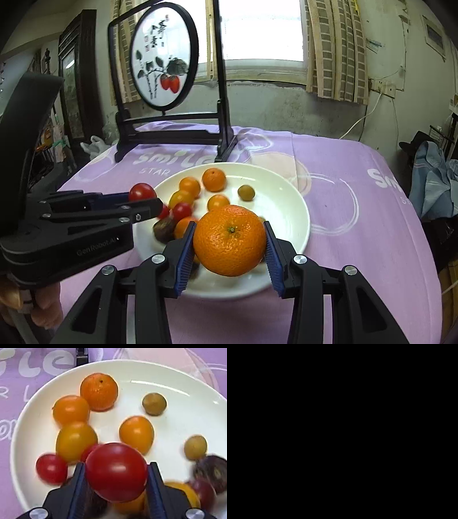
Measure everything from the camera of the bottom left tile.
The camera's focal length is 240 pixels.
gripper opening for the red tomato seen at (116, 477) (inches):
1.1
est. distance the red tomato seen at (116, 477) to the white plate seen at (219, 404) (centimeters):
22.2
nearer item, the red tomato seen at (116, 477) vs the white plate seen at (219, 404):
red tomato
